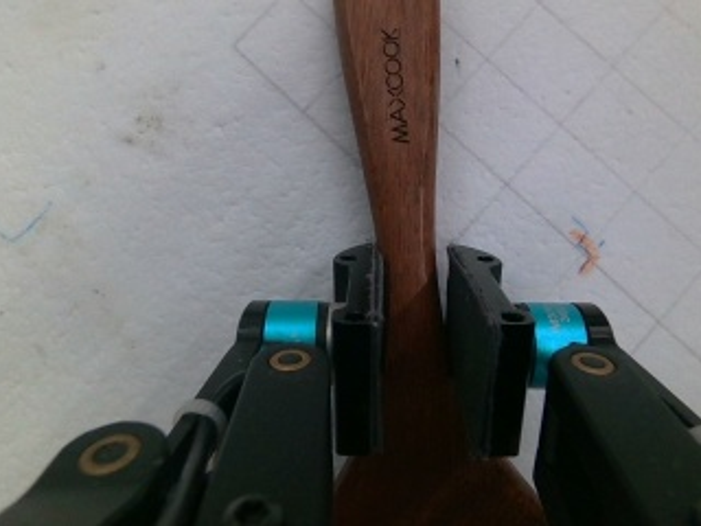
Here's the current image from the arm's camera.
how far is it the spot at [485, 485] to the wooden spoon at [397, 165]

62 mm

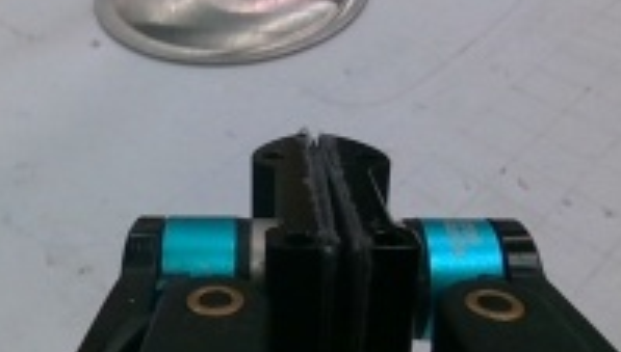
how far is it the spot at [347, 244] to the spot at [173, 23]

283 mm

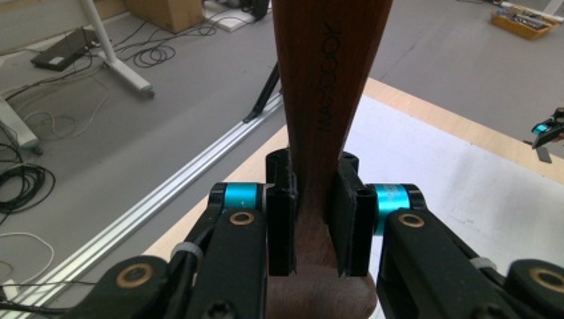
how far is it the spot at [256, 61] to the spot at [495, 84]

1514 mm

